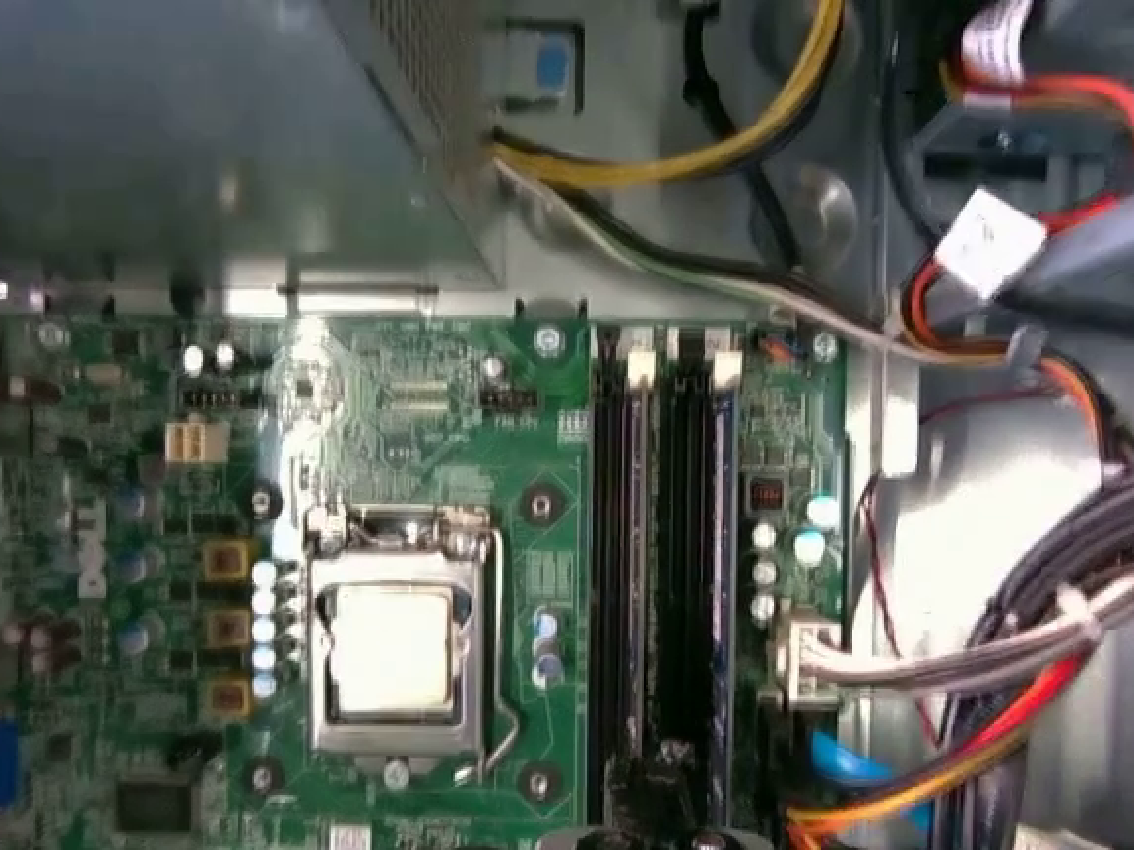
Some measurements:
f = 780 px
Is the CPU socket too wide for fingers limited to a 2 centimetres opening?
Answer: Yes
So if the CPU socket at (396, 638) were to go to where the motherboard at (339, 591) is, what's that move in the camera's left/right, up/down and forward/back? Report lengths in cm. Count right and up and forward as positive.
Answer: [-1.5, 1.2, 0.0]
